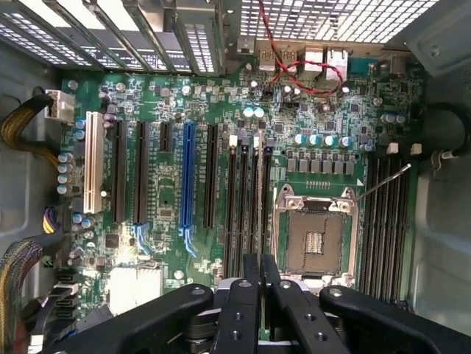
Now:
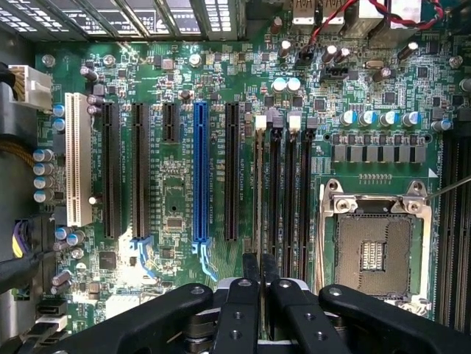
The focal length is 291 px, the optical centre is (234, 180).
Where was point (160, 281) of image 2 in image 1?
[152, 258]
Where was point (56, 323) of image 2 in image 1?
[70, 288]
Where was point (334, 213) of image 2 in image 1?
[286, 209]
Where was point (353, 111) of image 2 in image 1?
[302, 134]
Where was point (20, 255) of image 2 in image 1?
[50, 232]
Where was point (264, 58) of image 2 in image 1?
[238, 91]
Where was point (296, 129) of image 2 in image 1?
[259, 146]
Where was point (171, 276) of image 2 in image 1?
[162, 255]
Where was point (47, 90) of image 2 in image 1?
[71, 108]
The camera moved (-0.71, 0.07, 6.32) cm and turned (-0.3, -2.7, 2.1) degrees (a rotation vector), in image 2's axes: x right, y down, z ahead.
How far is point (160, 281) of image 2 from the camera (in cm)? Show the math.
Same point in image 1: (152, 258)
Lens distortion: small
Without the rotation = (152, 258) rotated by (0.3, 2.7, -2.1) degrees = (170, 258)
Disparity in y = 258 − 281 = -23 px
Pixels from centre = 258 − 180 = 78 px
Depth = (focal length × move down − pixels from centre × move ahead) ÷ disparity = (291 × 0.07 − 78 × 6.32) ÷ (-23) = (20.37 − 492.96) ÷ (-23) = -472.59 ÷ (-23) = 20.5 cm
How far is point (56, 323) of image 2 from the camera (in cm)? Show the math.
Same point in image 1: (70, 288)
Lens distortion: small
Without the rotation = (70, 288) rotated by (0.3, 2.7, -2.1) degrees = (92, 289)
Disparity in x = 92 − 56 = 36 px
Pixels from centre = 92 − 234 = -142 px
Depth = (focal length × move right − pixels from centre × move ahead) ÷ disparity = (291 × (-0.71) − (-142) × 6.32) ÷ 36 = (-206.61 − (-897.44)) ÷ 36 = 690.83 ÷ 36 = 19.2 cm
